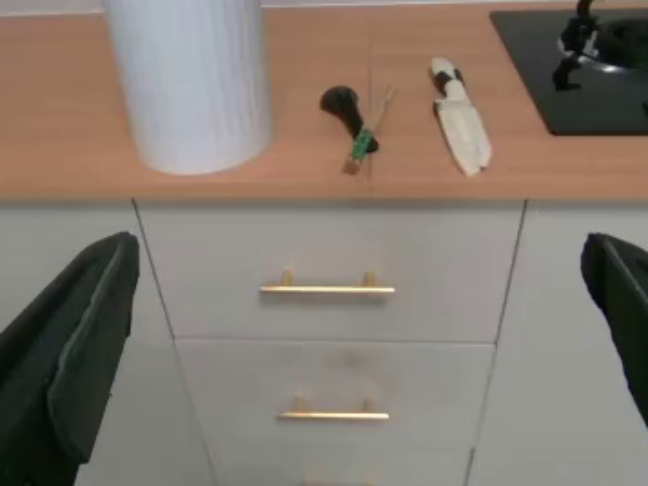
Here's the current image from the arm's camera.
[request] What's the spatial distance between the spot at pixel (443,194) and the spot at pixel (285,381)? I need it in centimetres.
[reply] 31.9 cm
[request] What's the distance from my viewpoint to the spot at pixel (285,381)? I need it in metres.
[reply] 0.711 m
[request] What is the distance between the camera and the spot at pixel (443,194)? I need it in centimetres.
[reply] 52.4 cm
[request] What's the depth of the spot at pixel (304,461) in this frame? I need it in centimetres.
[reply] 82.0 cm
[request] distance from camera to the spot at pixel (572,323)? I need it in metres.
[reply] 0.628 m
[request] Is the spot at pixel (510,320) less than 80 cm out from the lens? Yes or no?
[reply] yes
